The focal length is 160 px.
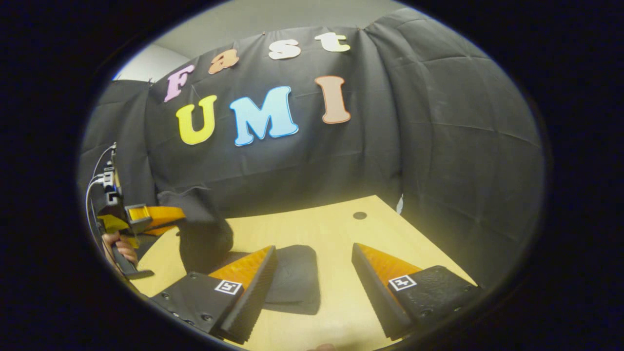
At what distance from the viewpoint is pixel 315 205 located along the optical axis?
2.603 feet

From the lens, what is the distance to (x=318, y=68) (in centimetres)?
60.5

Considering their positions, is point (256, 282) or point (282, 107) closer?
point (256, 282)

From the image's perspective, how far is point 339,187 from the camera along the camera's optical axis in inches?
30.90

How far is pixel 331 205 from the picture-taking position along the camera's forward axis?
2.132 ft

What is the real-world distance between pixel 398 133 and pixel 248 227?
859 millimetres

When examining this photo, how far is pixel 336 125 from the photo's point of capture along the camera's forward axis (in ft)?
2.303

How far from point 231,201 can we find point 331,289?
0.692 metres

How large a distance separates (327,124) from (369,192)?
0.468m

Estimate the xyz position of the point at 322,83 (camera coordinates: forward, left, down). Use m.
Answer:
(0.626, -0.050, -0.534)

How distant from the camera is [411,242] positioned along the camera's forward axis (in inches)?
13.45

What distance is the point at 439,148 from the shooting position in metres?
0.467

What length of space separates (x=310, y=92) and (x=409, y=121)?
1.639ft

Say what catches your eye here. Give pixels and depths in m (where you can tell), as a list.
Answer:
- jeans [204,229]
- table [341,229]: 0.475 m

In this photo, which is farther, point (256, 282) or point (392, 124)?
point (392, 124)

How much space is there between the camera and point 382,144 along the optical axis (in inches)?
28.18

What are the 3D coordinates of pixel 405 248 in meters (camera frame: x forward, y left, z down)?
(0.325, -0.249, 0.209)
